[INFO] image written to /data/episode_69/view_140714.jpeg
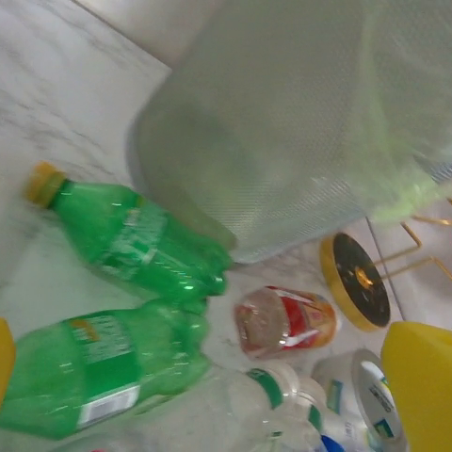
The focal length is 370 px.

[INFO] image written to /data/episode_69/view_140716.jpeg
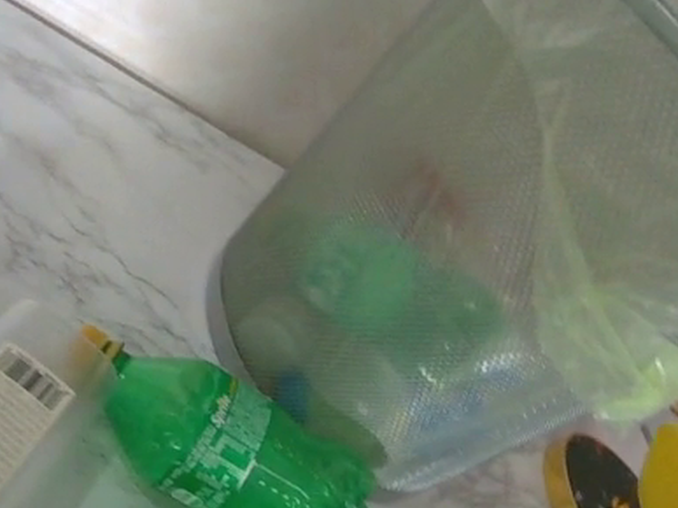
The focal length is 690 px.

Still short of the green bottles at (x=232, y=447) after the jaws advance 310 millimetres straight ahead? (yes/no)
no
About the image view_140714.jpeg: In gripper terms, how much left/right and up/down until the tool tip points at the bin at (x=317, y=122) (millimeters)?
74 right and 14 up
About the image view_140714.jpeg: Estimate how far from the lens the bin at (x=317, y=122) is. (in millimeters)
232
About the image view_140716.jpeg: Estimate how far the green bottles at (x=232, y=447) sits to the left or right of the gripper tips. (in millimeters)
29 left
